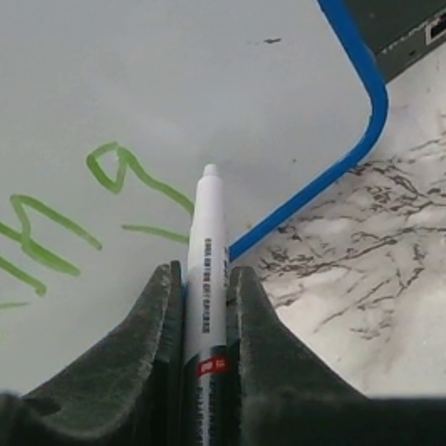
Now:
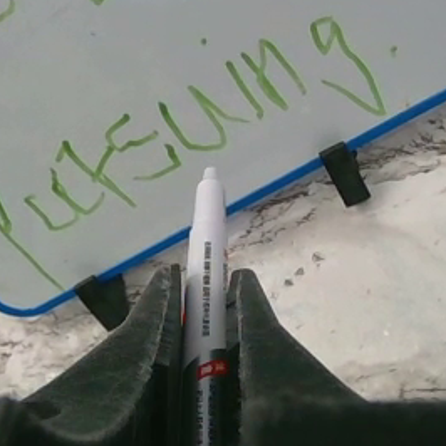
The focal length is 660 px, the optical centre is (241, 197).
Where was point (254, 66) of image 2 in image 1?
[12, 232]
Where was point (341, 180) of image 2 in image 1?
hidden
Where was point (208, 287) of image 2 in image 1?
moved
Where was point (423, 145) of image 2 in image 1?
[276, 265]
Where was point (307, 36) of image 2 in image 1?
[85, 175]
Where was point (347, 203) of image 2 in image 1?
hidden
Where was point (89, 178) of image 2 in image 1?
out of view
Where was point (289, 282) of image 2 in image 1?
out of view
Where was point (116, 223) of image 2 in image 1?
out of view
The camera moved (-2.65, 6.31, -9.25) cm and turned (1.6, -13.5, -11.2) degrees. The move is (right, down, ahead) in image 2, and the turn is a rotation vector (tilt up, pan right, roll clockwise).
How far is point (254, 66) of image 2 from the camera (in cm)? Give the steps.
Same point in image 1: (12, 232)
Lens distortion: small
Without the rotation = (12, 232) rotated by (-1.6, 13.5, 11.2) degrees = (171, 220)
Shift in y = 220 - 66 = 154 px
Pixels from centre = 220 - 197 = 23 px
Depth = (focal length * move down - pixels from centre * move ahead) / shift = (660 * 6.31 - 23 * (-9.25)) / 154 = (4164.6 - (-212.75)) / 154 = 4377.35 / 154 = 28.4 cm
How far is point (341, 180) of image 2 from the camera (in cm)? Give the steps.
Same point in image 1: hidden, so can't triangulate
Estimated depth ≈ 30.8 cm
